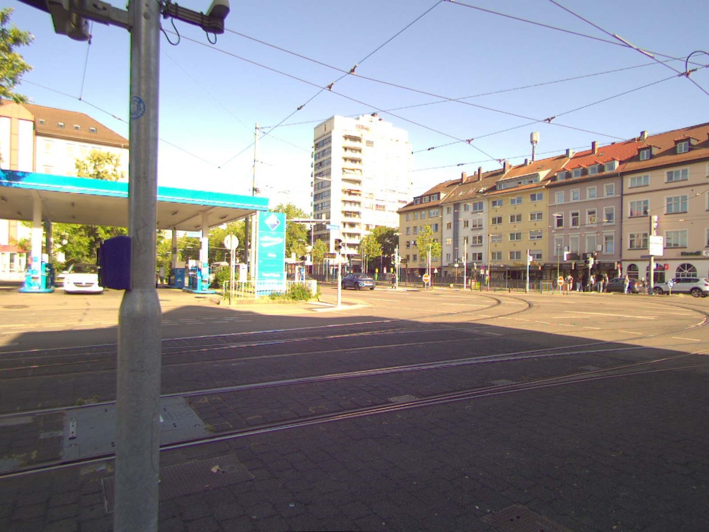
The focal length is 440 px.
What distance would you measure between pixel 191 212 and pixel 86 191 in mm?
8029

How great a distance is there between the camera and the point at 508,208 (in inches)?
2769

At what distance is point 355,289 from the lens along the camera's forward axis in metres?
34.2

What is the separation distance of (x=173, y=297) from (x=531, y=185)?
197ft

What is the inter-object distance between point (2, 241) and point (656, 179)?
7318cm

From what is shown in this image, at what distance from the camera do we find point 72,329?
984cm

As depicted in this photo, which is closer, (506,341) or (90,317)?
(506,341)

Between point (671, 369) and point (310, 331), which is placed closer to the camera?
point (671, 369)

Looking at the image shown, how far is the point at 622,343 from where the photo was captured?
8978 mm

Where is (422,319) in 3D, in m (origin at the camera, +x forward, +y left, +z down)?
(12.38, -1.90, 1.45)

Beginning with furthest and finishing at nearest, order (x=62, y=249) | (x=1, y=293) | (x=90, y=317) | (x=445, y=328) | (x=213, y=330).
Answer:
1. (x=62, y=249)
2. (x=1, y=293)
3. (x=90, y=317)
4. (x=445, y=328)
5. (x=213, y=330)

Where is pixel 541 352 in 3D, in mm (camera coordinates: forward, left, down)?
(7828, -3267, 1454)

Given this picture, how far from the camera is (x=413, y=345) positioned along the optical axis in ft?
26.3

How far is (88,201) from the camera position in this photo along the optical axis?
76.4ft

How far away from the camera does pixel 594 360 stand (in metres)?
7.12

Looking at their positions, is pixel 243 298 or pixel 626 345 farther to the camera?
pixel 243 298

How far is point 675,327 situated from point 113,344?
13320 millimetres

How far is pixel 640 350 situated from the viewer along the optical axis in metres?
8.16

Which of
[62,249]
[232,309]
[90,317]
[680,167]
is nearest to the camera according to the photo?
[90,317]

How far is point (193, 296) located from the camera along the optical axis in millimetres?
19610

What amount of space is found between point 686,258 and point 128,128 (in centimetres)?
6228

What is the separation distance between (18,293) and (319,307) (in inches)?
497

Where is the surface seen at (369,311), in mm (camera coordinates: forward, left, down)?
(14951, -500, 1503)
